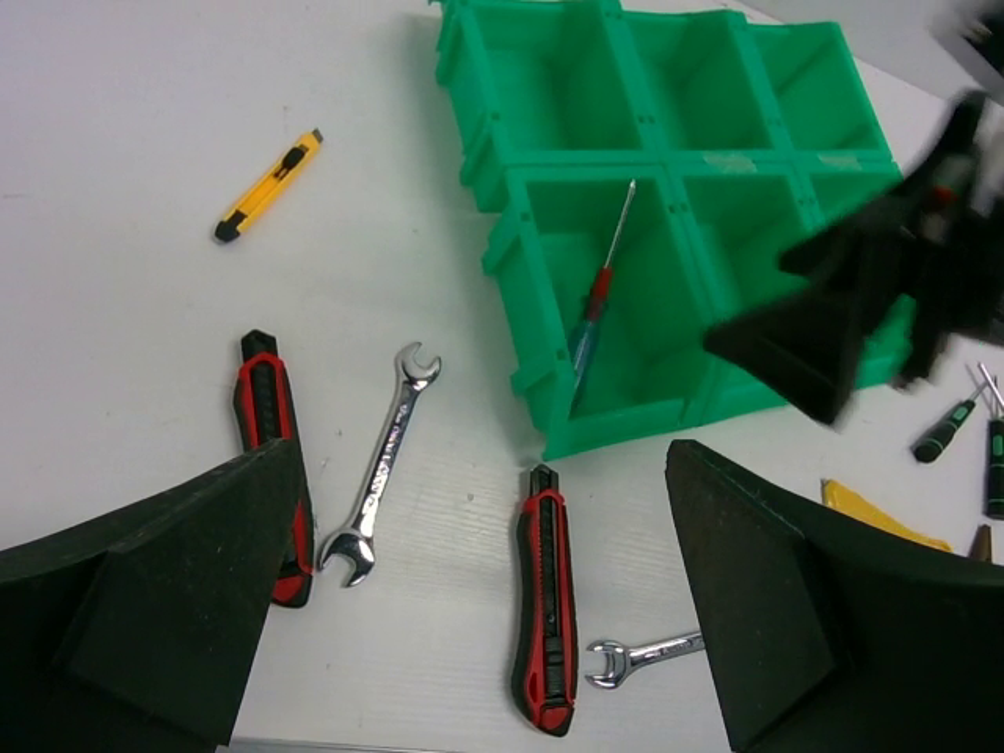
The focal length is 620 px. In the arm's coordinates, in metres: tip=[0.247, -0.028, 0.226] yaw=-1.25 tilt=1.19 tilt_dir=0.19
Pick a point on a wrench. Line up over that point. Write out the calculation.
Wrench: pixel (350, 542)
Where the gripper would land: (370, 520)
Offset right in the picture: about -0.010 m
Offset up in the picture: about -0.012 m
Picture right, in the arm's axes = (cos(yaw), sin(yaw)) = (cos(-1.25), sin(-1.25)) = (0.315, -0.949)
Picture up, in the arm's axes = (-sin(yaw), cos(yaw)) = (0.949, 0.315)
Move = offset right * picture right + offset up * picture up = -0.010 * (0.315, -0.949) + (-0.012) * (0.949, 0.315) = (-0.015, 0.006) m
Target = tip + move = (0.247, -0.028) + (-0.015, 0.006) = (0.232, -0.022) m
Length of the move = sqrt((-0.015)^2 + 0.006^2) = 0.016 m
Lined up already (within 0.02 m)? 0.016 < 0.02, so yes
